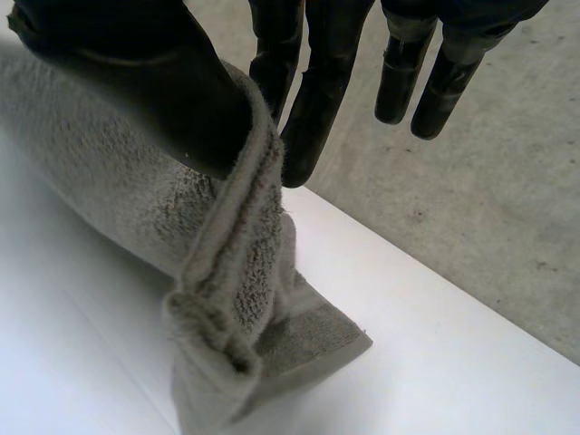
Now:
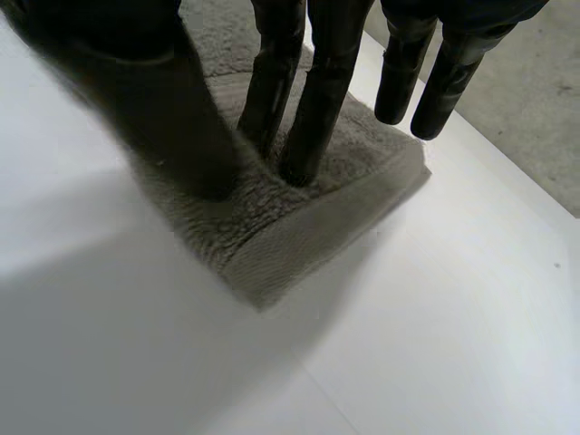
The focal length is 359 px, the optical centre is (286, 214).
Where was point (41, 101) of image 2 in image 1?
[149, 409]
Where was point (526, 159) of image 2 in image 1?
[528, 322]
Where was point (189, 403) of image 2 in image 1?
out of view
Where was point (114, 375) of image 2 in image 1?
out of view
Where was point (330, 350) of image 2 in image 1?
out of view
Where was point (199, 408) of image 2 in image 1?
out of view
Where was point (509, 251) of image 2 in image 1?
out of view
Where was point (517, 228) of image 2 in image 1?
[541, 411]
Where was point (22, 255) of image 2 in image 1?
out of view
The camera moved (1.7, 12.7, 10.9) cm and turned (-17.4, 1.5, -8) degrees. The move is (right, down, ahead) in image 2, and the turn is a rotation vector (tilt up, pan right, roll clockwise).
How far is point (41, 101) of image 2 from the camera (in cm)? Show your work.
Match in image 1: (149, 409)
Lens distortion: small
With the camera's turn undone = (149, 409) rotated by (17.4, -1.5, 8) degrees = (136, 267)
Disparity in y = 267 − 101 = 166 px
Pixels from centre = 267 − 214 = 53 px
Depth = (focal length × move down − pixels from centre × move ahead) ÷ disparity = (359 × 12.7 − 53 × 10.9) ÷ 166 = (4559.3 − 577.7) ÷ 166 = 3981.6 ÷ 166 = 24.0 cm
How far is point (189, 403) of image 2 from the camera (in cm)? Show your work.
Match in image 1: out of view, so can't triangulate
Estimated depth ≈ 17.4 cm
